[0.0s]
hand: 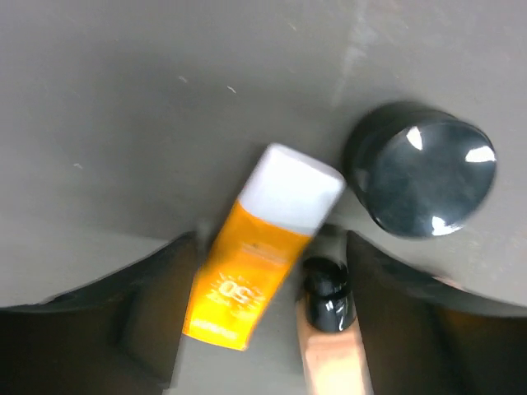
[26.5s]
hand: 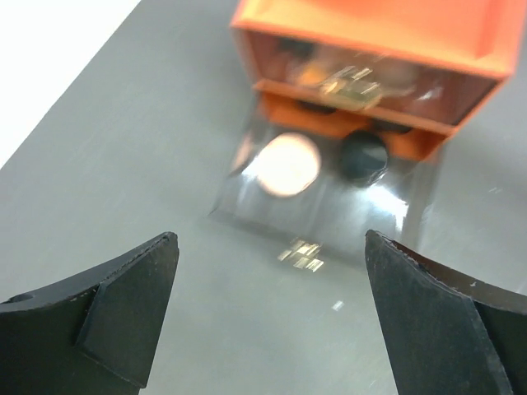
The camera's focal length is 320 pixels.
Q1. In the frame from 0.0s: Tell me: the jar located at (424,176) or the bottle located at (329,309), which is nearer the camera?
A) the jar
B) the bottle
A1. A

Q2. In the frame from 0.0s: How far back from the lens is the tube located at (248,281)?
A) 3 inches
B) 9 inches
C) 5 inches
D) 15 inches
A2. C

